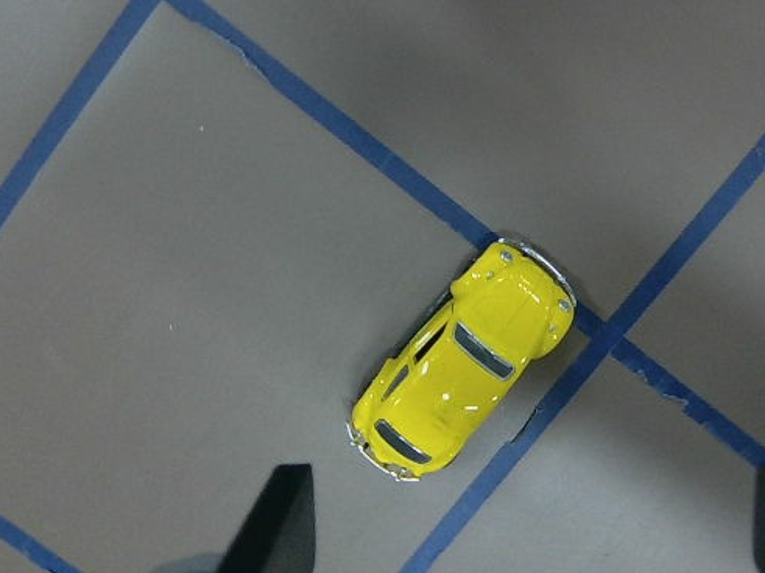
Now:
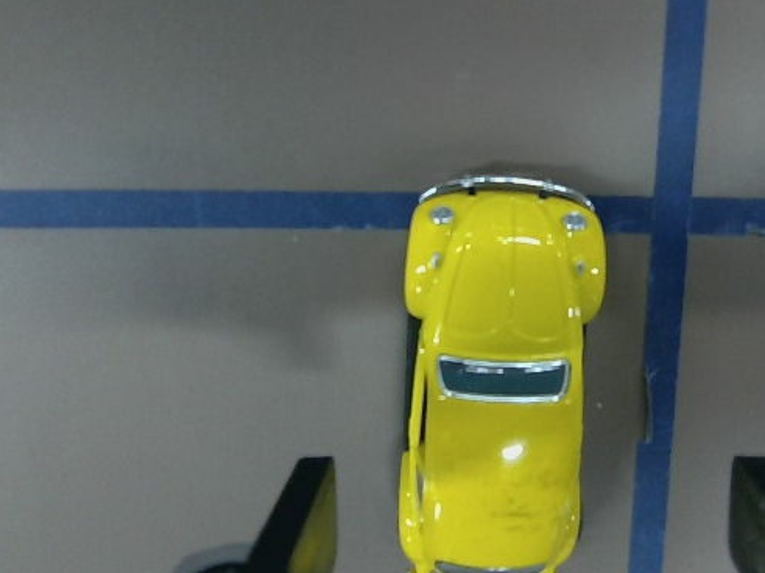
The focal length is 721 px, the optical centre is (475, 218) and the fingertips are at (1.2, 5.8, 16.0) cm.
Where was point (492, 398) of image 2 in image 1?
[472, 357]
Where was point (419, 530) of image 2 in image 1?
[378, 401]
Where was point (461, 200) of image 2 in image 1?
[518, 255]
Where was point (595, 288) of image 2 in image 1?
[548, 345]
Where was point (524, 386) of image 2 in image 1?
[489, 363]
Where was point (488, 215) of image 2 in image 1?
[526, 272]
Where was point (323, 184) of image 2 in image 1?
[454, 196]
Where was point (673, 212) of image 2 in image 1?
[609, 337]
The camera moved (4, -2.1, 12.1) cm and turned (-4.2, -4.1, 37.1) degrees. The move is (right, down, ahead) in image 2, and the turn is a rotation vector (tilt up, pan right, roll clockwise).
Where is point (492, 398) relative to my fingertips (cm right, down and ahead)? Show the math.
In image 1: (472, 357)
Lens distortion: small
With the camera's turn undone = (472, 357) rotated by (4.2, 4.1, -37.1) degrees = (588, 265)
Parallax in y = 265 - 398 = -133 px
Pixels from centre = 265 - 218 = 47 px
Depth = (focal length * move down - pixels from centre * move ahead) / parallax = (721 * (-2.1) - 47 * 12.1) / (-133) = (-1514.1 - 568.7) / (-133) = -2082.8 / (-133) = 15.7 cm
Right of the camera = (x - centre x) * depth / focal length = (492 - 475) * 15.7 / 721 = 0.4 cm
Down from the camera = (y - centre y) * depth / focal length = (398 - 218) * 15.7 / 721 = 3.9 cm
From the fingertips = (right, down, depth) - fingertips = (0.4, 3.9, 15.7) - (1.2, 5.8, 16.0) = (-0.8, -1.9, -0.3) cm
Would the fingertips close on that exact spot? no
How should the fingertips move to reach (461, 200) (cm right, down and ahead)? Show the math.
In image 1: (518, 255)
Lens distortion: small
With the camera's turn undone = (518, 255) rotated by (4.2, 4.1, -37.1) degrees = (564, 156)
Parallax in x = 564 - 461 = 103 px
Pixels from centre = 564 - 475 = 89 px
Depth = (focal length * move right - pixels from centre * move ahead) / parallax = (721 * 4 - 89 * 12.1) / 103 = (2884 - 1076.9) / 103 = 1807.1 / 103 = 17.5 cm
Right of the camera = (x - centre x) * depth / focal length = (461 - 475) * 17.5 / 721 = -0.3 cm
Down from the camera = (y - centre y) * depth / focal length = (200 - 218) * 17.5 / 721 = -0.4 cm
From the fingertips = (right, down, depth) - fingertips = (-0.3, -0.4, 17.5) - (1.2, 5.8, 16.0) = (-1.5, -6.2, 1.5) cm
Would the fingertips close on that exact spot? no
